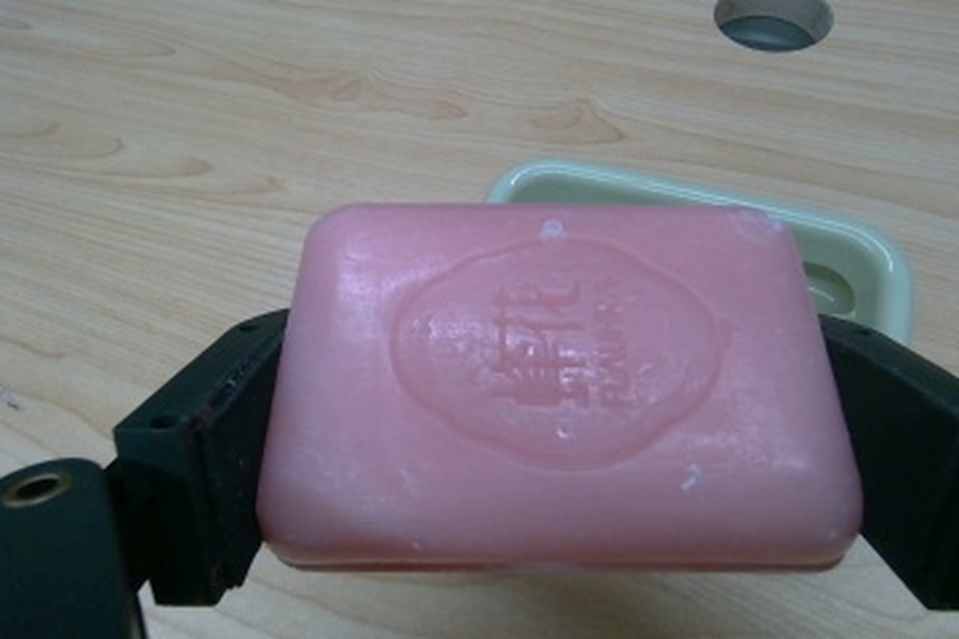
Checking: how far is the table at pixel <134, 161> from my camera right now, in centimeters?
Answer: 25.5 cm
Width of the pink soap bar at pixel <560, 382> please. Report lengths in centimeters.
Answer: 4.7 cm
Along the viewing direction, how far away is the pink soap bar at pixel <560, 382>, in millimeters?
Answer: 72 mm
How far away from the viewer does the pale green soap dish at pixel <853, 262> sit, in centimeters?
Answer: 16.3 cm
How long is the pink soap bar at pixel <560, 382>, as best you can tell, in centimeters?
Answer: 7.1 cm
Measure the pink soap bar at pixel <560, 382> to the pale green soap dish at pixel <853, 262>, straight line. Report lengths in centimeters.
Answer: 13.3 cm
